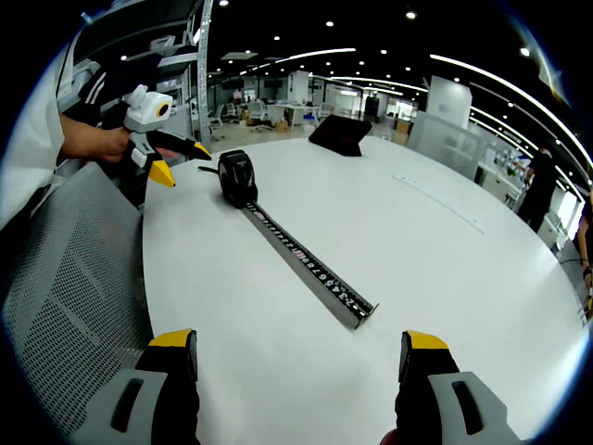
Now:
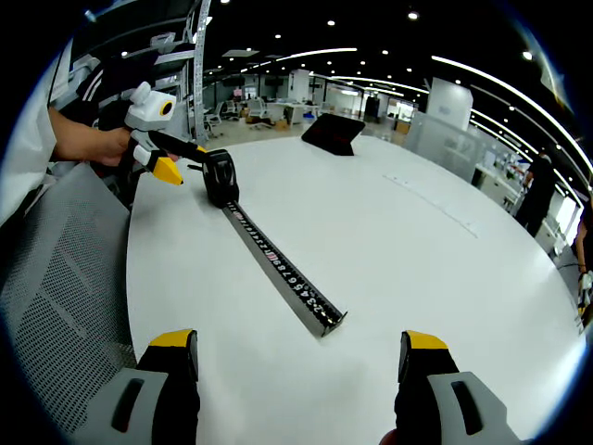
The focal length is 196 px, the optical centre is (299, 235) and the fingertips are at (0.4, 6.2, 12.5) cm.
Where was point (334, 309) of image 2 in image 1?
[365, 302]
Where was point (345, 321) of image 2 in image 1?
[375, 313]
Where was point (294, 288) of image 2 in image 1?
[325, 284]
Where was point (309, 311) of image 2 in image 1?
[342, 305]
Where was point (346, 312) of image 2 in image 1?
[377, 304]
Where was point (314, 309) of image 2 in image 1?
[347, 303]
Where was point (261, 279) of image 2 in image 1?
[287, 277]
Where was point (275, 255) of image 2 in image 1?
[302, 253]
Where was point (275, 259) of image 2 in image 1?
[303, 257]
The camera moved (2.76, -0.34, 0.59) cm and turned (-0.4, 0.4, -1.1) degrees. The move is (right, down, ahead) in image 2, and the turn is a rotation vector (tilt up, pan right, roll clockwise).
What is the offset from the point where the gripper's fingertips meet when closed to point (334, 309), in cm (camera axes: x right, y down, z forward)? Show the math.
Match in image 1: (365, 302)
Lens distortion: too large to triangulate
Depth ≈ 16.4 cm
Right of the camera ≈ 3.1 cm
Down from the camera ≈ 6.6 cm
From the fingertips = (right, down, depth) − fingertips = (3.1, 6.6, 16.4) − (0.4, 6.2, 12.5) = (2.7, 0.4, 3.9) cm
Is that point where the fingertips would close? no
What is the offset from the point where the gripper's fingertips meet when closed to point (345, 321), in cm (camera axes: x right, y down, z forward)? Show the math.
Match in image 1: (375, 313)
Lens distortion: too large to triangulate
Depth ≈ 16.6 cm
Right of the camera ≈ 4.2 cm
Down from the camera ≈ 7.9 cm
From the fingertips = (right, down, depth) − fingertips = (4.2, 7.9, 16.6) − (0.4, 6.2, 12.5) = (3.8, 1.7, 4.1) cm
Is that point where the fingertips would close? no
